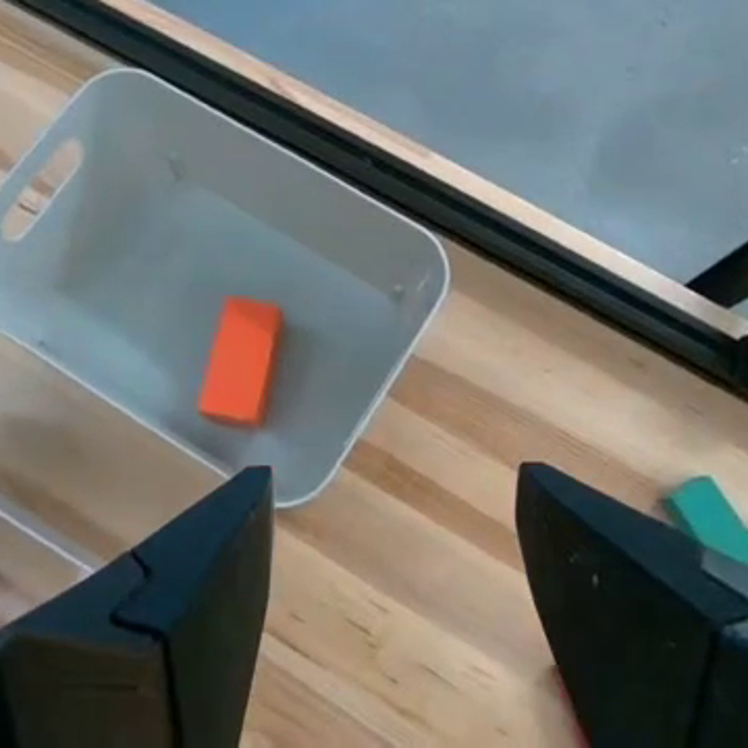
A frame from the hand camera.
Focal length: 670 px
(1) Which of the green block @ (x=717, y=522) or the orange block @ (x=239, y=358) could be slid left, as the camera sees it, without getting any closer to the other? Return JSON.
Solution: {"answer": "the orange block"}
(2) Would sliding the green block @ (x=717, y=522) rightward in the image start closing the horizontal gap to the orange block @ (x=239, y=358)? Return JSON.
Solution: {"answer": "no"}
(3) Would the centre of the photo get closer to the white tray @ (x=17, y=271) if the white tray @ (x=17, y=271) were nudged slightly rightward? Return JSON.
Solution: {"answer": "yes"}
